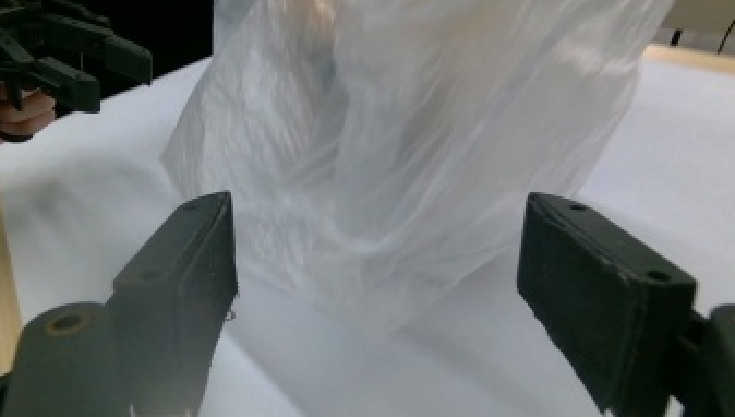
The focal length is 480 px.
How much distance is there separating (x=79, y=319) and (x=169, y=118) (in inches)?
17.86

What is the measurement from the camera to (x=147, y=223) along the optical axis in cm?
34.0

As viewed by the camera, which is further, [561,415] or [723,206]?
[723,206]

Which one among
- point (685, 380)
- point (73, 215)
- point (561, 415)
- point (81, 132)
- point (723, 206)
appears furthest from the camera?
point (81, 132)

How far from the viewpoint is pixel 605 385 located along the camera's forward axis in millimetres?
78

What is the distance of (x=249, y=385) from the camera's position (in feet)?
0.75

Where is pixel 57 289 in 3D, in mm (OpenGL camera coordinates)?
(-206, -54, -303)

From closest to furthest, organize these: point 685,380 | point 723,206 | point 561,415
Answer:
point 685,380
point 561,415
point 723,206

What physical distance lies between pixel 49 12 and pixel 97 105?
97 millimetres

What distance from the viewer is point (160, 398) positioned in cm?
7.3

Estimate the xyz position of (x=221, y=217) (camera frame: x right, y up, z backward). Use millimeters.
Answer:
(-28, -2, -90)

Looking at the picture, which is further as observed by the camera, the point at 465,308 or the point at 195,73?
the point at 195,73

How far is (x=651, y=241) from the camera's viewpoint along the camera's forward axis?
0.26 meters

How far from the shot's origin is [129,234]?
33.4cm

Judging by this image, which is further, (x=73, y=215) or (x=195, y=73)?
(x=195, y=73)

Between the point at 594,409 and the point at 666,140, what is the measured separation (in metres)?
0.21

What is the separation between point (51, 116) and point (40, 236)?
9.5 cm

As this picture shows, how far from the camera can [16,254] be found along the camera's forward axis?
1.115 feet

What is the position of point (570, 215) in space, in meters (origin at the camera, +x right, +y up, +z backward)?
(0.037, -0.001, -0.090)

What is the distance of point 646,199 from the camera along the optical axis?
284 millimetres

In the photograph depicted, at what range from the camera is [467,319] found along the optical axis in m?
0.24

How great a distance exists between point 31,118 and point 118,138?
0.11 metres

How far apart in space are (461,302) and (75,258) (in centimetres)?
26.6
